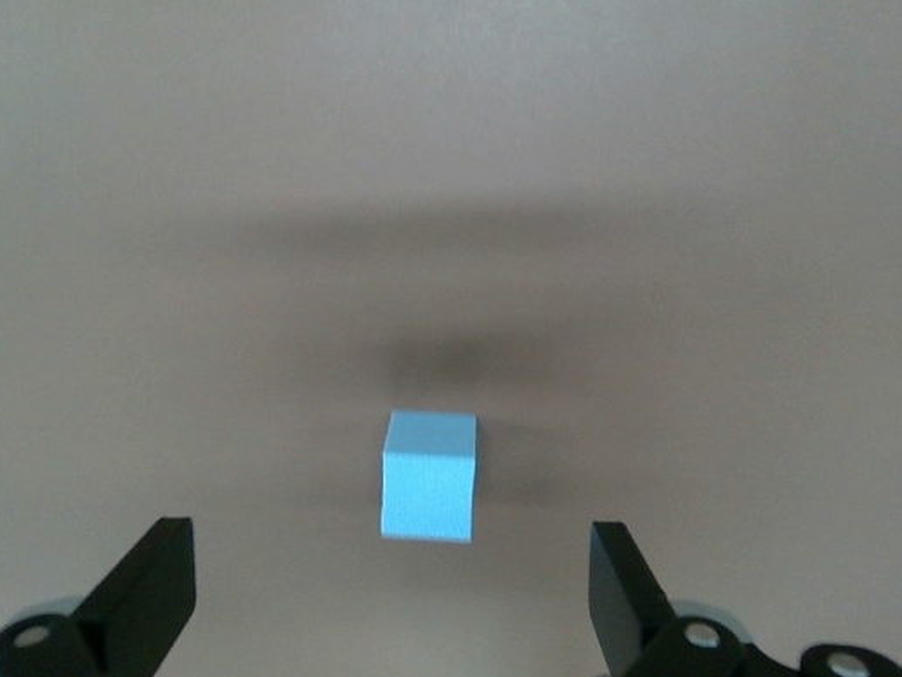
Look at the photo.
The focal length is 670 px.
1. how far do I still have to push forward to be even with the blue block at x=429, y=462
250 mm
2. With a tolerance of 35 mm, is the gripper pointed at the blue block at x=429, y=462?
no
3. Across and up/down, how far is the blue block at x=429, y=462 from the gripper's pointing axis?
right: 5 mm, then down: 74 mm
